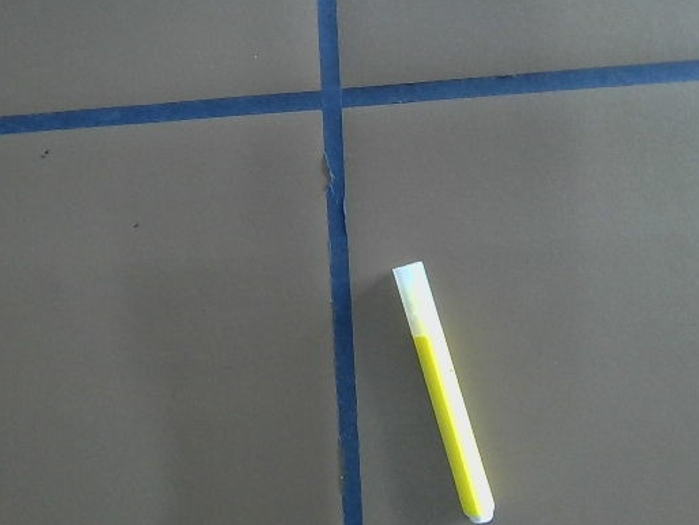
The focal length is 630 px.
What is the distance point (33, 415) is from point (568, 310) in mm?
293

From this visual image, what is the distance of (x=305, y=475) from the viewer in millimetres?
336

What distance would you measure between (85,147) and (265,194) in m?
0.103

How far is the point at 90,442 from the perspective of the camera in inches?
13.57

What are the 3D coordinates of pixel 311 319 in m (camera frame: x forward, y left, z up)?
(0.333, 0.020, -0.030)

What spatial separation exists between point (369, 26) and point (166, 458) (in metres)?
0.254

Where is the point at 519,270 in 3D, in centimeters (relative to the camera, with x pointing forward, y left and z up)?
(32.4, -8.7, -0.4)

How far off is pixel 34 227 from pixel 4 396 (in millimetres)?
95

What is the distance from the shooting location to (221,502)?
1.115ft

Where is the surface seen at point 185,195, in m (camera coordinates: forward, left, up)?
(0.336, 0.088, 0.036)

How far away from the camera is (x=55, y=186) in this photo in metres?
0.342

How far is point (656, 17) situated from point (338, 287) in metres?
0.211

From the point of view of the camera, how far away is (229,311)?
0.336m

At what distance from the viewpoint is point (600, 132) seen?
1.047 feet

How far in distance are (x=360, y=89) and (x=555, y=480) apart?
22.5 cm

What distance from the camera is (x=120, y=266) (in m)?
0.340

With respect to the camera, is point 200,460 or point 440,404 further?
point 200,460

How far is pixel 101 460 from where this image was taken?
1.130 ft

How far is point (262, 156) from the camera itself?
0.332 m
